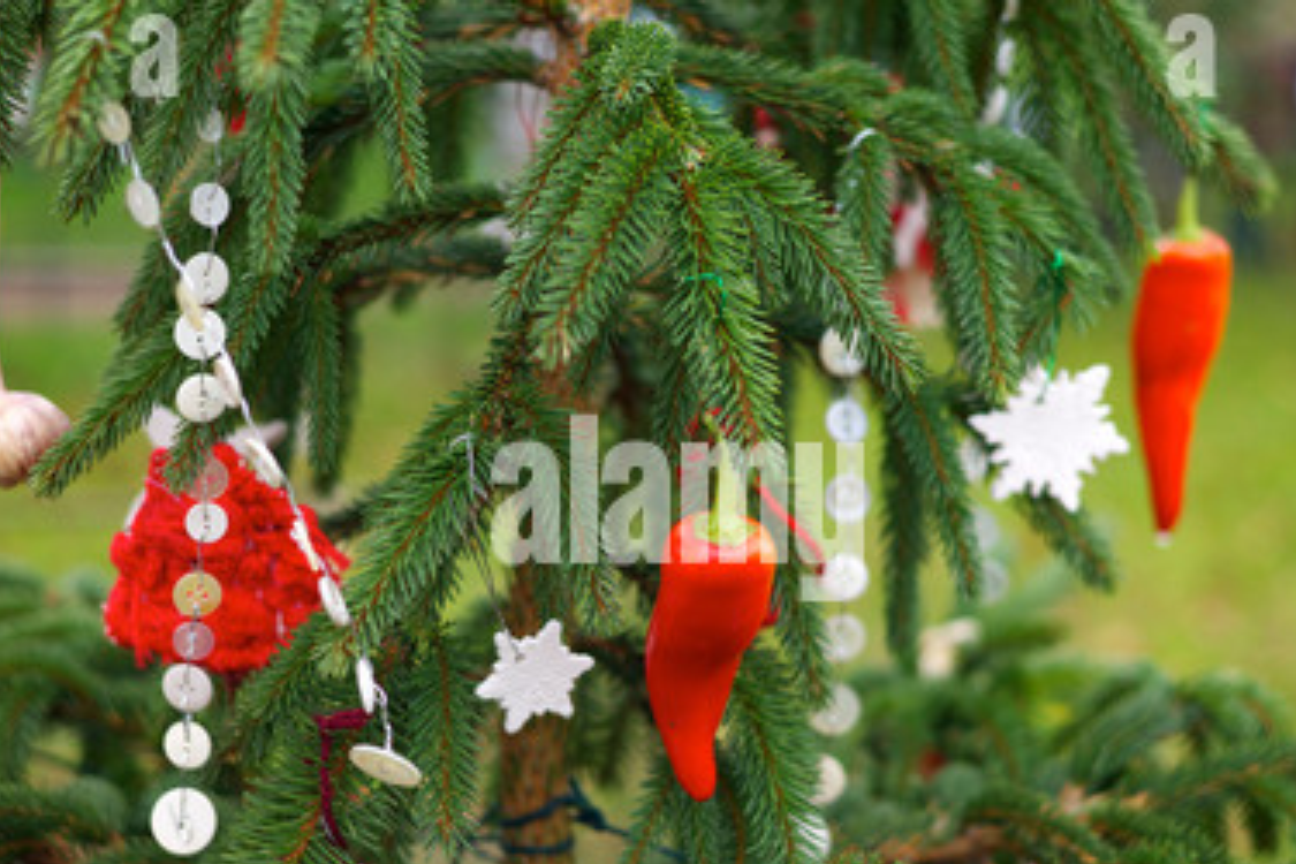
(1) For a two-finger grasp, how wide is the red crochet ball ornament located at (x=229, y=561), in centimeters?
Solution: 8.5
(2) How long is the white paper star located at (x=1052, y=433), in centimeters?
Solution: 6.1
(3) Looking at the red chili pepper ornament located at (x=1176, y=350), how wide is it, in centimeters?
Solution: 3.1
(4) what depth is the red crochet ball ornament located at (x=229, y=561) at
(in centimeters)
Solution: 84.2
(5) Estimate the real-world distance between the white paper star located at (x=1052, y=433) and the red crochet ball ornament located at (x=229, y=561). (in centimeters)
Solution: 30.9
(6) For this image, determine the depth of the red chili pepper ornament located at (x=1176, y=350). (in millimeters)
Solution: 923
